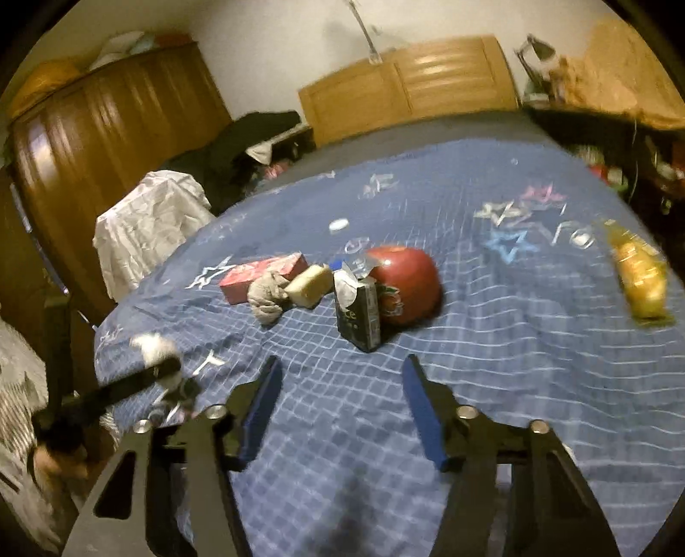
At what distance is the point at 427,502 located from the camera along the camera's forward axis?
4.04 inches

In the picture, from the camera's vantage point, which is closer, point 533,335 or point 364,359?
point 533,335

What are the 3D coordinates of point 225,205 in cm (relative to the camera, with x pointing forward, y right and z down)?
(160.9, -78.1, -49.5)

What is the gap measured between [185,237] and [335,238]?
4.146ft

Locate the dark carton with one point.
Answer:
[358, 313]

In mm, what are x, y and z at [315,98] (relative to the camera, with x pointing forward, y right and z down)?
(1696, -204, -1401)

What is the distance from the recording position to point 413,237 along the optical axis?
0.355 m

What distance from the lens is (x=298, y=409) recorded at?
7.84 inches

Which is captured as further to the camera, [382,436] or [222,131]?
[222,131]

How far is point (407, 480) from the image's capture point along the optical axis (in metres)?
0.119

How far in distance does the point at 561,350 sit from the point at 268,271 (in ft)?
1.077

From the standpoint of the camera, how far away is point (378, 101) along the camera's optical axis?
1514 mm

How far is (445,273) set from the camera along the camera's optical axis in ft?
0.842

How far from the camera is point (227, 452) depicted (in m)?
0.061

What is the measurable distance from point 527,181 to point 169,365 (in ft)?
1.953

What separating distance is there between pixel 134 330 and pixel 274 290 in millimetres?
468

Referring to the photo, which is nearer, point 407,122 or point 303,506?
point 303,506

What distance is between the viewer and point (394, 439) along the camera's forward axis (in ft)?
0.484
